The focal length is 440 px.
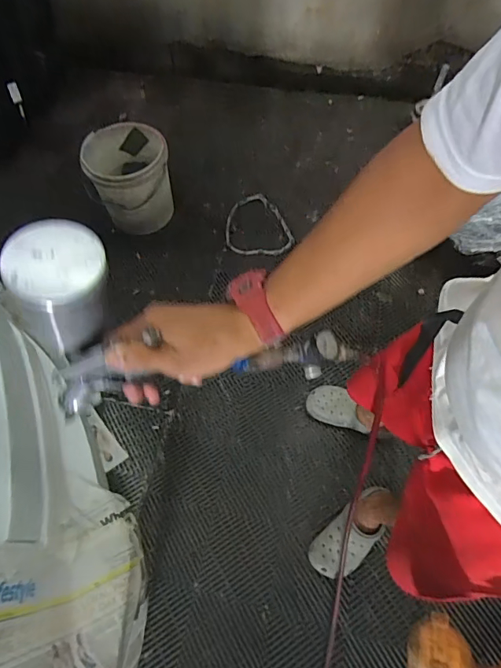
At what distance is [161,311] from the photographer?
40.9cm

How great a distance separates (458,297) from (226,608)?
3.358 feet

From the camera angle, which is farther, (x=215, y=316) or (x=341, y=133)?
(x=341, y=133)

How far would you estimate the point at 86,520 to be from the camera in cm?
62.2

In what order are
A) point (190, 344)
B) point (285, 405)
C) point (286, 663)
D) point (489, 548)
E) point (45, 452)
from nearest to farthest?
point (190, 344), point (489, 548), point (45, 452), point (286, 663), point (285, 405)

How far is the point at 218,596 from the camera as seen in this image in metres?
1.190

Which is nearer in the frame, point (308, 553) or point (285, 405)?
point (308, 553)

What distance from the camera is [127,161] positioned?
1683 mm

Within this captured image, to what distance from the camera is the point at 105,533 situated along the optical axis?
628 millimetres

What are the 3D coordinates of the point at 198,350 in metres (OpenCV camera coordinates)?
(-0.048, 0.014, 0.401)

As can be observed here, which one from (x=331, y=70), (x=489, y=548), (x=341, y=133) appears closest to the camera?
(x=489, y=548)

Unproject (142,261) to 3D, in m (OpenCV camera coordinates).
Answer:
(-0.405, -0.273, 1.636)

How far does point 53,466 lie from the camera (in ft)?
2.028

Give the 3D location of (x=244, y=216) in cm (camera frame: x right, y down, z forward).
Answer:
(-2.7, -47.2, 175.8)

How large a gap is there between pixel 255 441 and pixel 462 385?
3.358 ft

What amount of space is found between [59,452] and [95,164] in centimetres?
130.8

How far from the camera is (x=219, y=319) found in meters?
0.413

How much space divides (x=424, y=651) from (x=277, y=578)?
0.734m

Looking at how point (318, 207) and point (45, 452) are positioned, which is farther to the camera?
point (318, 207)

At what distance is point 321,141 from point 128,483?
5.425ft

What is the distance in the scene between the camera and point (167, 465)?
4.441 ft

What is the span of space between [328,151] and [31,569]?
6.484 ft

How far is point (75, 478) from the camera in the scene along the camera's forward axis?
0.648m
